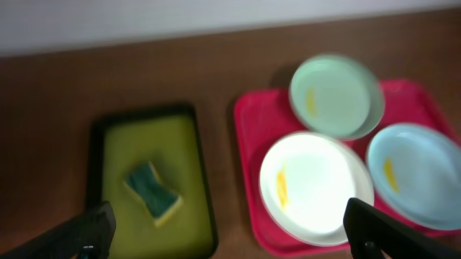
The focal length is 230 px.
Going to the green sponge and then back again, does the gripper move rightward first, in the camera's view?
no
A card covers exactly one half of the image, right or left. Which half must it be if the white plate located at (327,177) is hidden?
right
